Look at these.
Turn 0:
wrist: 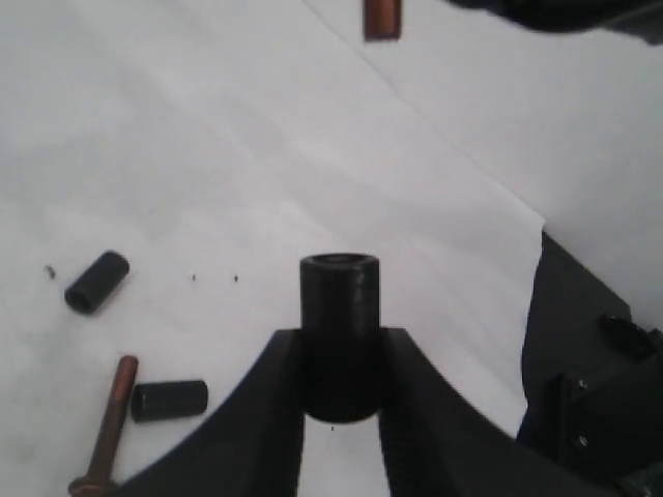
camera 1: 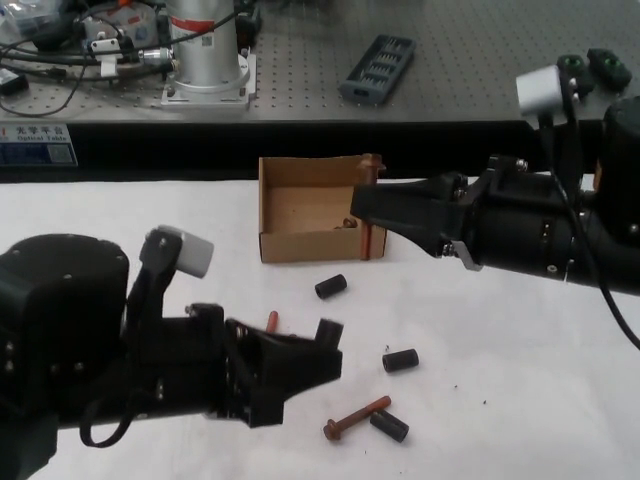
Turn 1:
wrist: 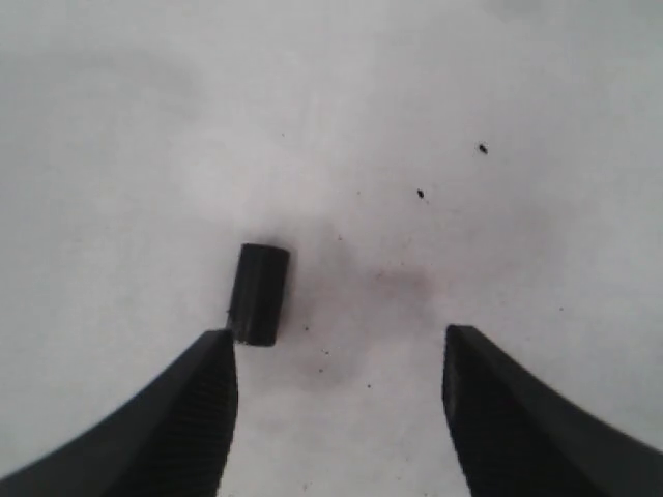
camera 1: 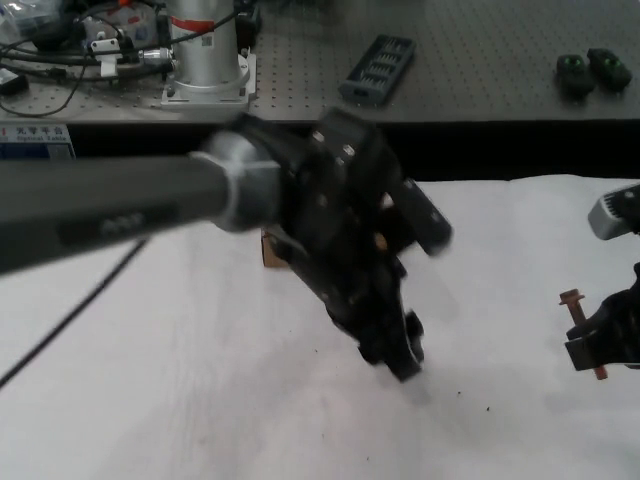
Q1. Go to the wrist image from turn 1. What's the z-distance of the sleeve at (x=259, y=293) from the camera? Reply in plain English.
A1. Somewhere near 0.170 m.

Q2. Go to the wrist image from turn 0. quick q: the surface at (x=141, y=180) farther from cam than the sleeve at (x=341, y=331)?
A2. Yes

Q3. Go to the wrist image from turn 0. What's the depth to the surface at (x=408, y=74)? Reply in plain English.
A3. It's about 0.704 m away.

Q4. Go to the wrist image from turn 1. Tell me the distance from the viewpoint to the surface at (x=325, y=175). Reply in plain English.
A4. I'd say 0.193 m.

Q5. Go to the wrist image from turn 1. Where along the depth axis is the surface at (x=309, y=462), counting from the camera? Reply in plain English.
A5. Looks like 0.176 m.

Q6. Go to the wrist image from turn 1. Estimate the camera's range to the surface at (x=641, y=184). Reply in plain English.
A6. Depth: 0.199 m.

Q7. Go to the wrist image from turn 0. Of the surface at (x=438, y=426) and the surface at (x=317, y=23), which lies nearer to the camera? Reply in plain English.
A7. The surface at (x=438, y=426).

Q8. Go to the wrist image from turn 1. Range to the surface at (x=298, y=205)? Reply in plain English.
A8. That's 0.191 m.

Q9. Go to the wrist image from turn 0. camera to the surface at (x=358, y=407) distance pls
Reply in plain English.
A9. Looks like 0.107 m.

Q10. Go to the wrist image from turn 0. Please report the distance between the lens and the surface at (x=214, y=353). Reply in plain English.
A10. The surface at (x=214, y=353) sits about 0.293 m away.

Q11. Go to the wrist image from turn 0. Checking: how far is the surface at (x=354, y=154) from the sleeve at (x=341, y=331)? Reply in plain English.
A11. approx 0.449 m

